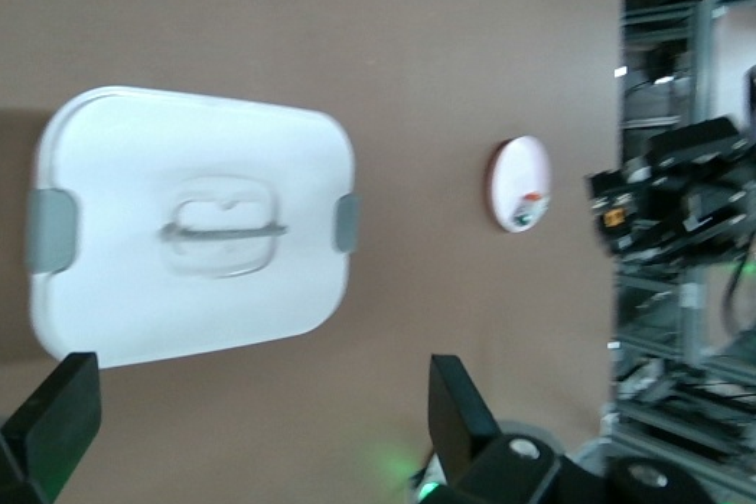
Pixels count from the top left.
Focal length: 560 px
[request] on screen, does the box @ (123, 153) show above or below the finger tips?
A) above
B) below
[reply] A) above
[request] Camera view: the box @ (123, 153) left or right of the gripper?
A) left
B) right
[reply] A) left
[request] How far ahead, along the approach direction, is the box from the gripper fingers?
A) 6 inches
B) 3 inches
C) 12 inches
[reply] C) 12 inches
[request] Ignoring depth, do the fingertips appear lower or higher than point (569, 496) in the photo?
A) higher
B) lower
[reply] A) higher
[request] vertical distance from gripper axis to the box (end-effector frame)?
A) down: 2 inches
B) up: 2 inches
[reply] B) up: 2 inches
